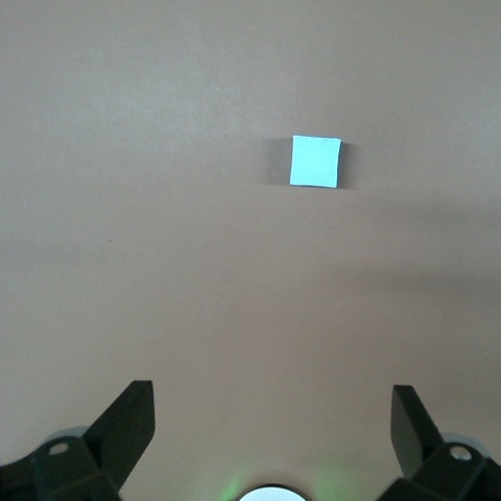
1. What is the depth gap between the gripper fingertips and the blue block, along the approach direction only?
1) 16.9 cm
2) 70.5 cm
3) 34.5 cm
3
2. vertical distance from gripper axis to the blue block (end-effector frame)?
1) up by 14.3 cm
2) down by 14.3 cm
1
3. What lateral correction lines the TCP up with the blue block?
1) right by 2.9 cm
2) left by 2.9 cm
1
